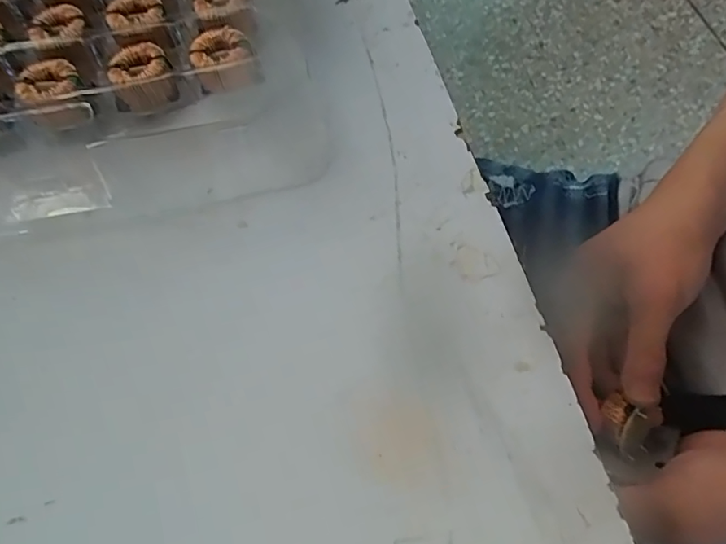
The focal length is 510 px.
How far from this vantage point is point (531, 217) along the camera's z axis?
36.3cm

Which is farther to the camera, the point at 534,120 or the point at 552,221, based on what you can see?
the point at 534,120

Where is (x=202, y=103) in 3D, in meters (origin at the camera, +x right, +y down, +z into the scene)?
(-0.072, -0.076, 0.230)

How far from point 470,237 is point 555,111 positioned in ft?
3.499

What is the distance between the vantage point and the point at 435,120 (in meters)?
0.235

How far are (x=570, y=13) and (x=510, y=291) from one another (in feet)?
4.241

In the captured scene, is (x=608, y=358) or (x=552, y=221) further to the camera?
(x=552, y=221)

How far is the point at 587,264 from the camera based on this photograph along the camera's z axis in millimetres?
285

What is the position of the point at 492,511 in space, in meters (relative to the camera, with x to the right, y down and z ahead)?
(0.042, 0.077, 0.164)

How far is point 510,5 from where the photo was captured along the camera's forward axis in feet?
4.076

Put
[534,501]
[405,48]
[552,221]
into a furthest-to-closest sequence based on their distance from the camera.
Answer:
1. [552,221]
2. [405,48]
3. [534,501]

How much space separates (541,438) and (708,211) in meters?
0.178

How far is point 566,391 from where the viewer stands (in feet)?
0.589

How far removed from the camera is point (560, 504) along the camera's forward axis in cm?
16.5

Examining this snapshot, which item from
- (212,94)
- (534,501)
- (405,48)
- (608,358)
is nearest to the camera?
(534,501)

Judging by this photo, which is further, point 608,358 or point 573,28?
point 573,28

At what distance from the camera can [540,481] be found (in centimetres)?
16.8

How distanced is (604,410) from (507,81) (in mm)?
1058

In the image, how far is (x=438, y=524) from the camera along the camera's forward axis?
0.164 meters

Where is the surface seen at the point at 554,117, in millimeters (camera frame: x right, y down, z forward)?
(426, -343, 1134)

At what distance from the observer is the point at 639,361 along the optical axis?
10.28 inches

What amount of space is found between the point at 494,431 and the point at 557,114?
3.661ft

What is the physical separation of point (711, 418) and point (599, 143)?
955mm
